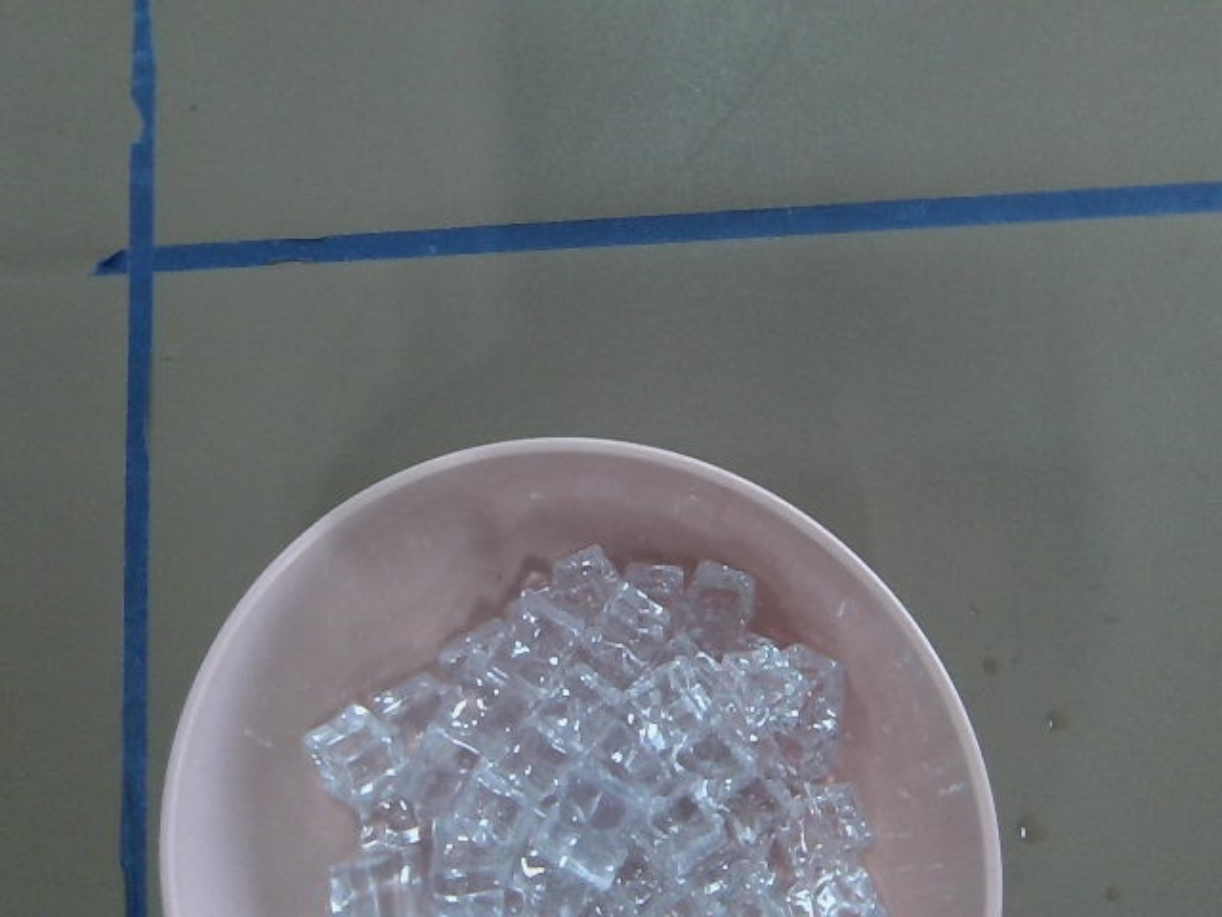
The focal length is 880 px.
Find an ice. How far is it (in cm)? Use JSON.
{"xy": [354, 749], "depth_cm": 27.5}
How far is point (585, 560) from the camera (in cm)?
28.5
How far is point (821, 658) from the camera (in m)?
0.264
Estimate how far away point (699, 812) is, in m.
0.251
